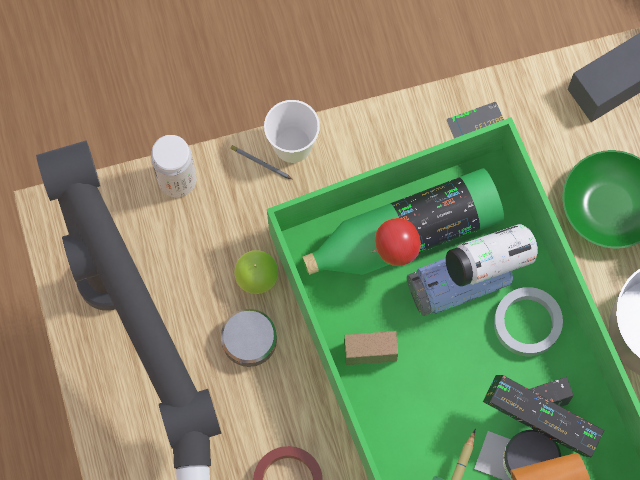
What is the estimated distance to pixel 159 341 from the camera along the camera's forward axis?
2.616m

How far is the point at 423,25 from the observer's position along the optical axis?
3.886 meters

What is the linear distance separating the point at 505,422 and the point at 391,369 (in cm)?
19.1

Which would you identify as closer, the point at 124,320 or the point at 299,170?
the point at 124,320

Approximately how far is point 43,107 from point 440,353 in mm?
1372

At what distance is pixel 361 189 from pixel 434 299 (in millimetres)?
207

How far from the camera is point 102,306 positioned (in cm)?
279.1

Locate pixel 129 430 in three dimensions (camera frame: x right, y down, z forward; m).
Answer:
(-0.289, 0.289, 2.769)

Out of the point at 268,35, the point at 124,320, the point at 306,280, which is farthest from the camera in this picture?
the point at 268,35

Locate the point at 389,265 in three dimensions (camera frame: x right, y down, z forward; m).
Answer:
(0.108, 0.040, 2.835)

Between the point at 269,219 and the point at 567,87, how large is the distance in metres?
0.543

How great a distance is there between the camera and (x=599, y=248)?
111.98 inches

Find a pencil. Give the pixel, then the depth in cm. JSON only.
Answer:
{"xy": [260, 162], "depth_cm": 287.8}

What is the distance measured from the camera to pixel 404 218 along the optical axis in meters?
2.764

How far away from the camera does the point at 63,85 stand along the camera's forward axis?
3.852 m

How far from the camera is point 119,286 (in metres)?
2.611

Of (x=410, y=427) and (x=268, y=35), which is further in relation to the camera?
(x=268, y=35)

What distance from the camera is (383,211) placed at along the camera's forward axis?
277.8 cm
